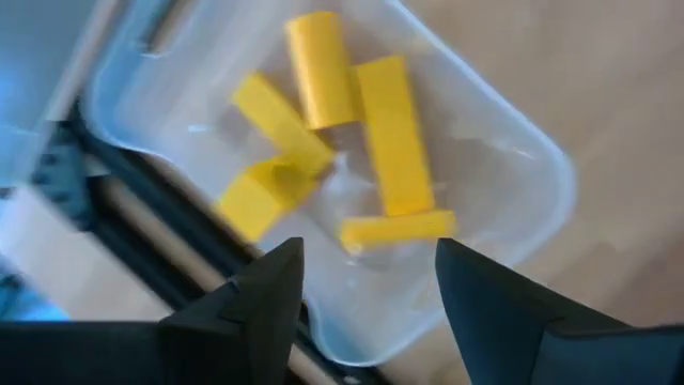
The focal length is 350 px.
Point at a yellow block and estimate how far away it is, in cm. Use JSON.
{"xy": [392, 126], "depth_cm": 20.1}
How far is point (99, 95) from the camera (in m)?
0.249
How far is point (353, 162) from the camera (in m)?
0.230
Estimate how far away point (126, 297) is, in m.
0.299
